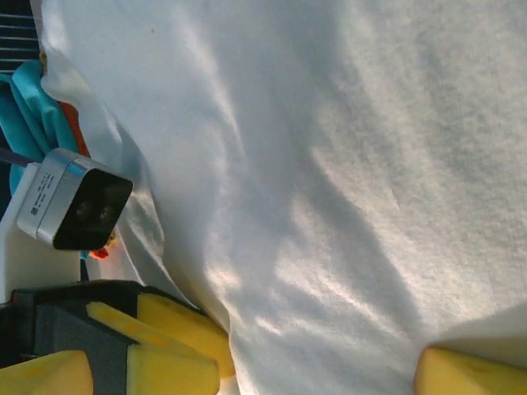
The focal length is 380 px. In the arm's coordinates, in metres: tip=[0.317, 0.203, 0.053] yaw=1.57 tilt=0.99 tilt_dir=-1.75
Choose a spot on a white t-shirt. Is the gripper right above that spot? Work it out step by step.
White t-shirt: pixel (324, 186)
Spot straight below the gripper: (352, 325)
Error right in the image ≈ -0.013 m
Error up in the image ≈ 0.039 m
Image right, in the arm's axes = (cos(yaw), sin(yaw)) = (cos(1.57), sin(1.57)) = (0.001, 1.000)
Image up, in the arm's axes = (-sin(yaw), cos(yaw)) = (-1.000, 0.001)
Move = error right × image right + error up × image up = -0.013 × (0.001, 1.000) + 0.039 × (-1.000, 0.001) = (-0.039, -0.013) m
Target = tip + move = (0.317, 0.203) + (-0.039, -0.013) = (0.278, 0.190) m
Length of the move = √((-0.039)² + (-0.013)²) = 0.041 m
Lined up (within 0.02 m)? 0.041 ≥ 0.02, so no
